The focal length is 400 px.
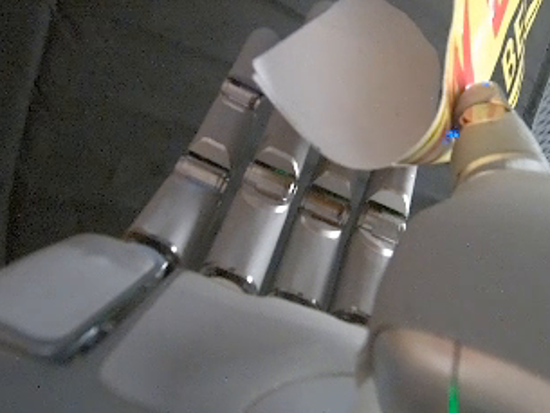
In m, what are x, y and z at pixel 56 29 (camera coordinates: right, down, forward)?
(-0.226, -0.172, 0.454)

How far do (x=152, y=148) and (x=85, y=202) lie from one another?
9.4 cm

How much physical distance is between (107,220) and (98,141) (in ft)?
0.285

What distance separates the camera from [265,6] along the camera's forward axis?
51.9 cm

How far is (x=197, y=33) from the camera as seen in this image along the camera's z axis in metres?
0.498

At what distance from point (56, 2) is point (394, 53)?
454 millimetres

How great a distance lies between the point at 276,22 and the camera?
20.78 inches

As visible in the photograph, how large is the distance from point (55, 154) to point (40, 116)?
39mm

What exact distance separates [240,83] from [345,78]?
0.125 ft

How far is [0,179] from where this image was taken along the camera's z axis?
1.524 ft

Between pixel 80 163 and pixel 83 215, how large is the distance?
5.7cm

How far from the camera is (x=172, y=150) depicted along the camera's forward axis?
515 millimetres

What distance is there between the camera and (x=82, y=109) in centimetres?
47.5

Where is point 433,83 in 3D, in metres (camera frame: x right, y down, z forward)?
(0.045, -0.032, 0.108)

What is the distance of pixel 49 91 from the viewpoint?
462 millimetres

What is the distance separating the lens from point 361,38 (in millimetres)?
112

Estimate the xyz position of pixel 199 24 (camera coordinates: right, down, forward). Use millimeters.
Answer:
(-88, -203, 497)

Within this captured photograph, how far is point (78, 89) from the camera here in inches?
18.52
